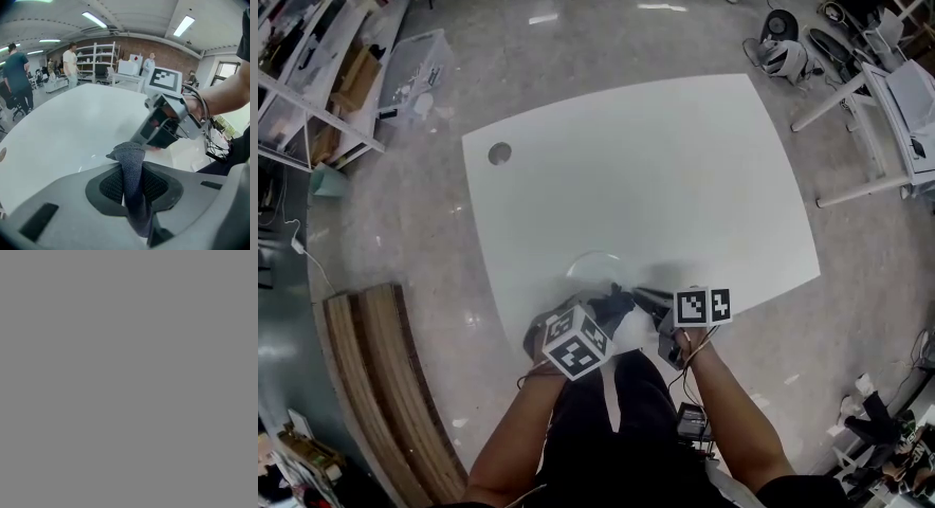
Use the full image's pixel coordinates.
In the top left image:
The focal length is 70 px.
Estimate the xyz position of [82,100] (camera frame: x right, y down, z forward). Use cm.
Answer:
(-22.9, -12.8, 35.8)

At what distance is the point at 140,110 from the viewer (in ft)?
1.210

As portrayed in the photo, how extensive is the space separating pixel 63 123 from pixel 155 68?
32.3 cm

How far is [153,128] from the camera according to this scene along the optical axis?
0.428 ft

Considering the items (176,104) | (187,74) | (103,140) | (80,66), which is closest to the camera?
(176,104)

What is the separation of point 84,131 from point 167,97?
0.789 ft

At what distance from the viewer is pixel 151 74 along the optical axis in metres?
0.128

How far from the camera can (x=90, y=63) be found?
335.7 cm

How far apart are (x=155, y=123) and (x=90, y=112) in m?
0.267

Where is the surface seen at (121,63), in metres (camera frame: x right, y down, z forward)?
(-0.086, -1.317, 1.308)

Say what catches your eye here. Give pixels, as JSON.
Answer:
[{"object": "cloth", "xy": [130, 159]}]

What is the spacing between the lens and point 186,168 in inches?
36.97

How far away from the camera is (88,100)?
370mm

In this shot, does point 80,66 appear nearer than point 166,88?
No

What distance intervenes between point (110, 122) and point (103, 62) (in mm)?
4464

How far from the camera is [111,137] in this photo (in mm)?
225

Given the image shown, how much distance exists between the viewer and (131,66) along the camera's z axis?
132.8cm

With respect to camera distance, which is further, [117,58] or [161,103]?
[117,58]
